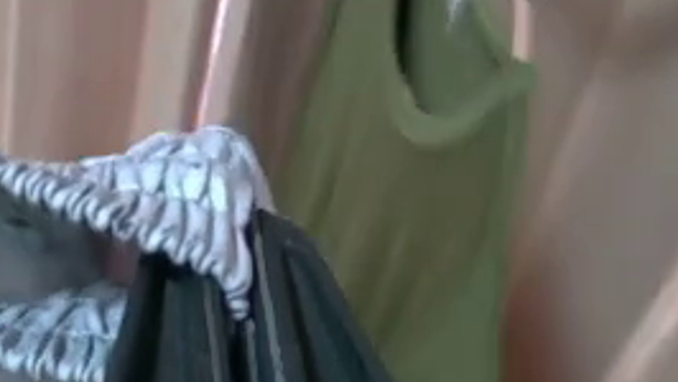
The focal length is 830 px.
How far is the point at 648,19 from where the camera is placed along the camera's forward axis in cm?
58.3

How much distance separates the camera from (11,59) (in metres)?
0.782

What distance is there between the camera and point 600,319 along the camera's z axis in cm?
67.2

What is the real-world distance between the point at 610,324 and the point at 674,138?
14.9 centimetres

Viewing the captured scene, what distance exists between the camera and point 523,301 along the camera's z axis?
27.05 inches

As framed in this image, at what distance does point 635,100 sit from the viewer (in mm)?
605

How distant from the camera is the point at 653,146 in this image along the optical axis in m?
0.613

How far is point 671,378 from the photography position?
670 mm

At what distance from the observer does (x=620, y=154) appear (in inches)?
24.51

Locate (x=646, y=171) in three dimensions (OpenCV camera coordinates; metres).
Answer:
(0.203, -0.010, 0.622)

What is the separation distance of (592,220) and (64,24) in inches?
18.00

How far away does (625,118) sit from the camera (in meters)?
0.612

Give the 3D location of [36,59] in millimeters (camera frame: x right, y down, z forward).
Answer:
(-279, -123, 748)

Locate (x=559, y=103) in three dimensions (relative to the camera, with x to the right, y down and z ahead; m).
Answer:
(0.146, -0.058, 0.621)
